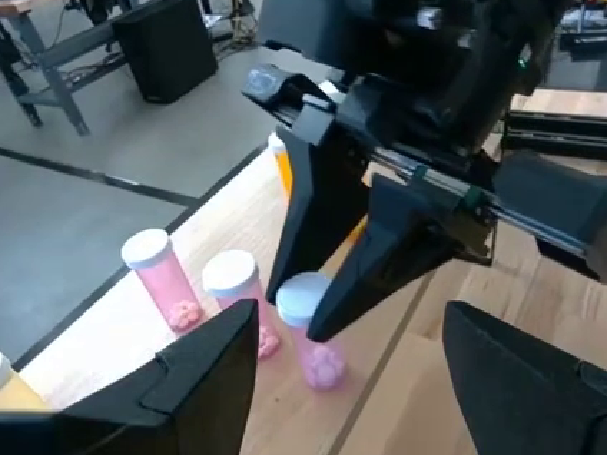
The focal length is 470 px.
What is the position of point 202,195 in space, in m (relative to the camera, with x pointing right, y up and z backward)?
(-0.494, 0.156, -2.305)

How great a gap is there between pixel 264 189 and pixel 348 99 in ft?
0.704

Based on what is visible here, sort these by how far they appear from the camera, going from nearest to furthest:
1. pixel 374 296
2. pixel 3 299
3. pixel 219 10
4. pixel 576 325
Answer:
pixel 374 296, pixel 576 325, pixel 3 299, pixel 219 10

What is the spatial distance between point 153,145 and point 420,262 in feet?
9.470

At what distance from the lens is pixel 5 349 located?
1738 mm

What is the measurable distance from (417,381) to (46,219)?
2513 mm

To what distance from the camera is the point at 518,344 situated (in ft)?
0.262

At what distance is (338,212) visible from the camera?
0.214m

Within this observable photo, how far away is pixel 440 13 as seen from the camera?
14.8 cm

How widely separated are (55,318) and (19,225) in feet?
2.887

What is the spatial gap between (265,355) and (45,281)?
208.6 cm

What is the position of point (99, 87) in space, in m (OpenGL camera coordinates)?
(-1.663, 1.137, -3.859)

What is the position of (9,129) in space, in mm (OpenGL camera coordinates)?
(-2223, 739, -3575)

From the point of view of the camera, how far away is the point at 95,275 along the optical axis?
1982 millimetres

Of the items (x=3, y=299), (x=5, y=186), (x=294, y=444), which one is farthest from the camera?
(x=5, y=186)

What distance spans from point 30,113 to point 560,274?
13.132ft

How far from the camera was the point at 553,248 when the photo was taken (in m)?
0.168

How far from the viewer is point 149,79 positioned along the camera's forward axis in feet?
10.716

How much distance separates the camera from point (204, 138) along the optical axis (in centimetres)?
282.2

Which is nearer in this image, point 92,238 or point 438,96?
point 438,96

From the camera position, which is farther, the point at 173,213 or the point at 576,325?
the point at 173,213

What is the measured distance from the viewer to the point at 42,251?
2.216 meters

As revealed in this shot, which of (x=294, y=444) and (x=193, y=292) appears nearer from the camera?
(x=294, y=444)
